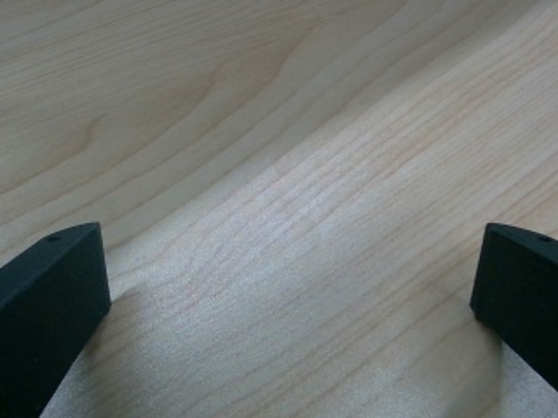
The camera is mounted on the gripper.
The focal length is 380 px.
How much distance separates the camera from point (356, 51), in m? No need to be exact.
0.19 m

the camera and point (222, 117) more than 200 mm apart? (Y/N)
N

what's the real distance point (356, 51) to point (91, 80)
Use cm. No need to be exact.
13 cm

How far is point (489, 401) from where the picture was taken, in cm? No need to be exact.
10 cm

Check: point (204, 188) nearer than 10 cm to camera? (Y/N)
N

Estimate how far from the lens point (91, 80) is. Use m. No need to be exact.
0.17 m

